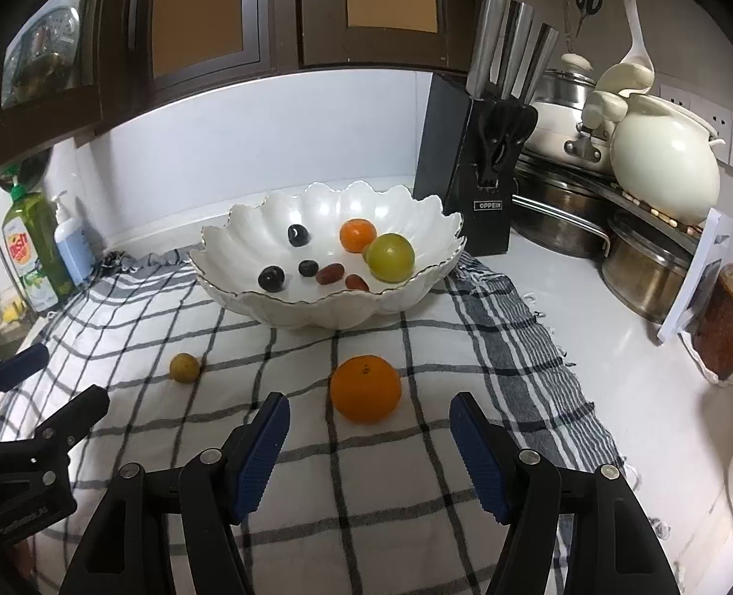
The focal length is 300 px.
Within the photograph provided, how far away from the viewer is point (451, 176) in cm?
32.2

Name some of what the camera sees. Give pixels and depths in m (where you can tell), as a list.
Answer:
- black knife block (468, 174): 0.317 m
- small yellow fruit (185, 367): 0.212 m
- white scalloped bowl (326, 311): 0.207 m
- green fruit (391, 258): 0.288 m
- checked cloth (366, 516): 0.137 m
- jar (725, 321)

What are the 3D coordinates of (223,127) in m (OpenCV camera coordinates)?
(-0.215, -0.261, 0.368)

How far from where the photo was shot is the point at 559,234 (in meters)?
0.37

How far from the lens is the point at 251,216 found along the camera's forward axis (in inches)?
14.58

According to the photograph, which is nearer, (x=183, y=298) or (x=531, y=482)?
(x=531, y=482)

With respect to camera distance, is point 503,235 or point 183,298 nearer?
point 183,298

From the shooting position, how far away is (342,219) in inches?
16.19

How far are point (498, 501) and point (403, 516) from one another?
105 mm

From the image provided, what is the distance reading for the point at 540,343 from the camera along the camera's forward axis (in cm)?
23.8

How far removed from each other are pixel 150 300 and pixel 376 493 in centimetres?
35.8

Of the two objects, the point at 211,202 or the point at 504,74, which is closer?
the point at 504,74

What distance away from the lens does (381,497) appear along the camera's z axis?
0.15m

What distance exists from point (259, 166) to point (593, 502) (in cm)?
50.8

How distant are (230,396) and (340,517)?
126 millimetres

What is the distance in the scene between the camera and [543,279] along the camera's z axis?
1.076 ft

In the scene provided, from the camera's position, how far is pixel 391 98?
400 mm

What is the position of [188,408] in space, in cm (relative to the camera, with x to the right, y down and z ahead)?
(-14.2, 8.6, 19.8)
